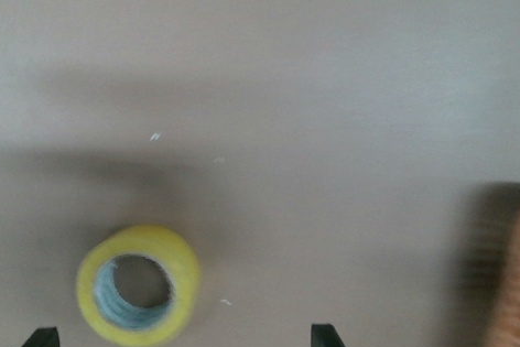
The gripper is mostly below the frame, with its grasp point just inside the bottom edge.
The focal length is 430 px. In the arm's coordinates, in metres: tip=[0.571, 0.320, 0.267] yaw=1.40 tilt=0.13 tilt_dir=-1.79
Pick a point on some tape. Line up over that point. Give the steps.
Tape: at (181, 277)
Where the gripper would land: (234, 210)
Gap right in the picture ≈ -0.045 m
Gap up in the picture ≈ -0.051 m
Picture right, in the arm's axes = (cos(yaw), sin(yaw)) = (cos(1.40), sin(1.40)) = (0.170, 0.985)
Picture up, in the arm's axes = (-sin(yaw), cos(yaw)) = (-0.985, 0.170)
Move = gap right × picture right + gap up × picture up = -0.045 × (0.170, 0.985) + (-0.051) × (-0.985, 0.170) = (0.043, -0.053) m
Goal = tip + move = (0.571, 0.320) + (0.043, -0.053) = (0.614, 0.267) m
Distance to move = √(0.043² + (-0.053)²) = 0.068 m
Lined up to begin with (within 0.02 m)? 0.068 ≥ 0.02, so no
